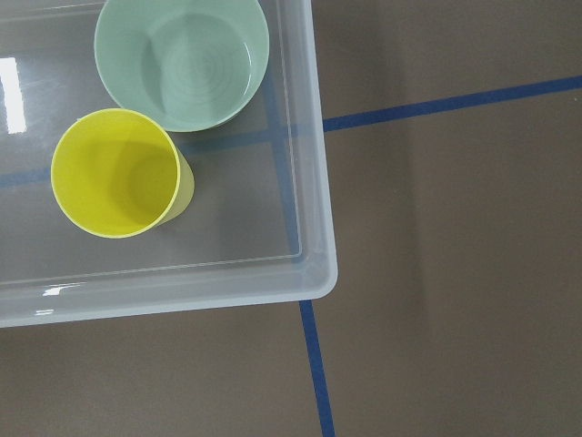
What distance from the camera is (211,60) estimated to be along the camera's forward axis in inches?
13.04

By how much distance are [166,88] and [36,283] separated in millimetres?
183

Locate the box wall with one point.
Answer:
(314, 182)

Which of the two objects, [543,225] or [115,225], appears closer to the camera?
[115,225]

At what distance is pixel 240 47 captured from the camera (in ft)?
1.09

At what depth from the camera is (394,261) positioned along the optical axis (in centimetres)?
33.2

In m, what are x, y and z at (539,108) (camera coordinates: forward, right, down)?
(0.334, 0.197, -0.089)

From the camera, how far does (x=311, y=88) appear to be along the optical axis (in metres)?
0.24

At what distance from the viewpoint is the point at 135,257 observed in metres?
0.33

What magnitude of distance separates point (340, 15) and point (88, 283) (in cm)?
28.8

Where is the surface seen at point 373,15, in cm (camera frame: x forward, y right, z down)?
(33.3, 6.4, -16.2)

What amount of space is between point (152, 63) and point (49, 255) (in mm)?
170

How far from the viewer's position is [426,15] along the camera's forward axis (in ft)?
1.09

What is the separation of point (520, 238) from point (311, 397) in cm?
20.7

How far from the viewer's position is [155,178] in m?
0.33

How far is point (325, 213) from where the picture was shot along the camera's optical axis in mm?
240

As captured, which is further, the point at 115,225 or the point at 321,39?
the point at 321,39
